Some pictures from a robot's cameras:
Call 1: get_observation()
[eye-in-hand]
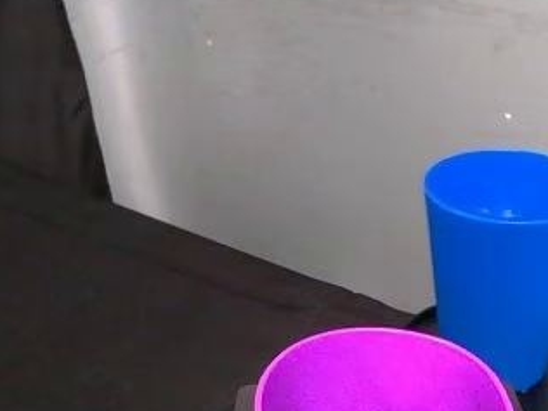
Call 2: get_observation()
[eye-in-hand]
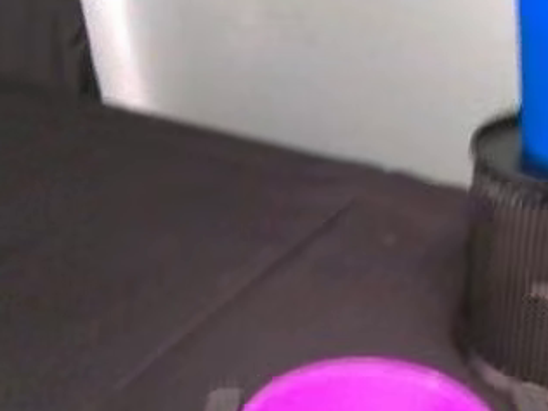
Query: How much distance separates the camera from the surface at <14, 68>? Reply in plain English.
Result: 89.8 centimeters from the camera.
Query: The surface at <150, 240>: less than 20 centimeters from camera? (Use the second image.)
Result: no
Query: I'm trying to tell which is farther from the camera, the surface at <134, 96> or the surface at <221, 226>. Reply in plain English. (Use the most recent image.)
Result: My answer is the surface at <134, 96>.
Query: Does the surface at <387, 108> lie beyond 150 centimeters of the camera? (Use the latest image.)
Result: no
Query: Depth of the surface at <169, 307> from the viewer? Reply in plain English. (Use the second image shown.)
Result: 35.2 centimeters or so.
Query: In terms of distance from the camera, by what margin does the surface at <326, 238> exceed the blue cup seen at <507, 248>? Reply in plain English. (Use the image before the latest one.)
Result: I'd say 68.6 centimeters.
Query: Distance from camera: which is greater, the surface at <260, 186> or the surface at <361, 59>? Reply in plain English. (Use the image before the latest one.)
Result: Farther: the surface at <260, 186>
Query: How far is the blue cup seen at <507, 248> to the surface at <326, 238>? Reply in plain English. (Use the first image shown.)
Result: It comes to 68.7 centimeters.
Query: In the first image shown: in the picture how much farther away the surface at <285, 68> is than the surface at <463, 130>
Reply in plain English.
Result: 11.9 centimeters more distance.
